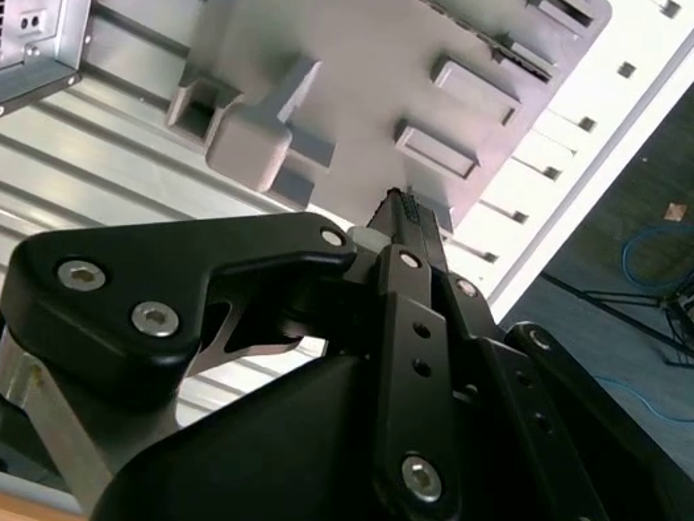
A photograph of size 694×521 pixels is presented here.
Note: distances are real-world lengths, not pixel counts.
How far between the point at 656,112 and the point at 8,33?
39.1 centimetres

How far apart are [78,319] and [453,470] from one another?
0.179ft

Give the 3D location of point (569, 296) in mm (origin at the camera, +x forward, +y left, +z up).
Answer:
(1395, -605, -98)

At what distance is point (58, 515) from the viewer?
870mm

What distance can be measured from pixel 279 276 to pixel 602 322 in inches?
60.09

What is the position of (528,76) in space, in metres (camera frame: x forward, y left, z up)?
(0.303, -0.107, 0.109)

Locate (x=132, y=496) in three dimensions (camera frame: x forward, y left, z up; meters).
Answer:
(0.057, 0.023, -0.025)

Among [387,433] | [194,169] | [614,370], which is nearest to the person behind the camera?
[387,433]

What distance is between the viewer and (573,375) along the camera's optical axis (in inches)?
4.42

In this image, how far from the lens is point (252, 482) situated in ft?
0.207

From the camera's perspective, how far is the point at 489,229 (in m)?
0.390

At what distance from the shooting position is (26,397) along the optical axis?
0.273 feet

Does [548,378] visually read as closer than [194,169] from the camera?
Yes

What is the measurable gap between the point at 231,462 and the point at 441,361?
0.041 metres

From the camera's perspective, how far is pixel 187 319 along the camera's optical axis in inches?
3.14

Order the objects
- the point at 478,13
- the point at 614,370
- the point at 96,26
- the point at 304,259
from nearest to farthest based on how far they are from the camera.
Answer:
the point at 304,259, the point at 478,13, the point at 96,26, the point at 614,370

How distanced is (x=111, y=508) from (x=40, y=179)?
409mm

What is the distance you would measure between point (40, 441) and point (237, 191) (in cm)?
31.5

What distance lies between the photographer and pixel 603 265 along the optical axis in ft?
4.383

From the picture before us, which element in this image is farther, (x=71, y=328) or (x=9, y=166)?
(x=9, y=166)

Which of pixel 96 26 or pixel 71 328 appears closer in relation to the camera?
pixel 71 328

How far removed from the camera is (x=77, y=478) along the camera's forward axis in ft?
0.243

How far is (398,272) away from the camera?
0.377 feet
